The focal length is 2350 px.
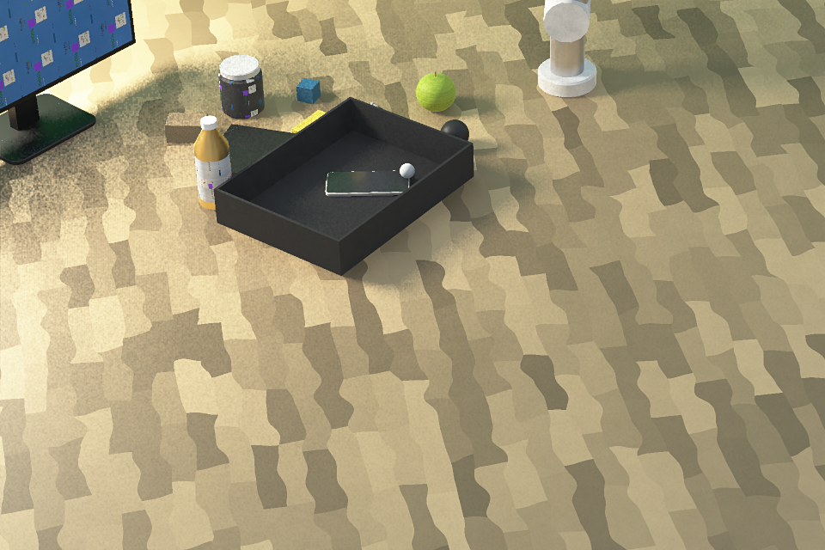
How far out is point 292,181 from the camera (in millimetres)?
4477

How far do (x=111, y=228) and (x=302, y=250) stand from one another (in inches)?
15.14

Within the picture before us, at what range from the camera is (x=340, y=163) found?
4.523m

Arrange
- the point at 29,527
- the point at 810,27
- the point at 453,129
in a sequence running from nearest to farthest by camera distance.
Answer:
1. the point at 29,527
2. the point at 453,129
3. the point at 810,27

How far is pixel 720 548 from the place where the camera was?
3.595 m

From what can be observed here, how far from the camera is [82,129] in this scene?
183.19 inches

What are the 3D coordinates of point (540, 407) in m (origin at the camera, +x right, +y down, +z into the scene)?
(0.213, 0.220, 3.893)

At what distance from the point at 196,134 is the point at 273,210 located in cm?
29.8

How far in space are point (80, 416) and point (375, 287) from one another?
0.599 m

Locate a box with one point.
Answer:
(183,127)

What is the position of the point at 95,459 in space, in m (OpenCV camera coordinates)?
(-0.516, 0.300, 3.826)

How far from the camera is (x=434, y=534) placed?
3645 millimetres

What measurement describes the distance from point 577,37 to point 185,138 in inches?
31.40

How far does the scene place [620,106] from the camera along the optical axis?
466.1cm

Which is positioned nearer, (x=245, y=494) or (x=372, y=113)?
(x=245, y=494)

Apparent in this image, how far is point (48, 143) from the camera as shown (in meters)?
4.611

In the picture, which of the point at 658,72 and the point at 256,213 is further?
the point at 658,72

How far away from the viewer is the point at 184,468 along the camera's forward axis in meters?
3.798

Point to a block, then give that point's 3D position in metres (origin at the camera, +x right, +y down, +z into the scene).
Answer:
[308, 90], at (-0.207, -0.369, 4.698)
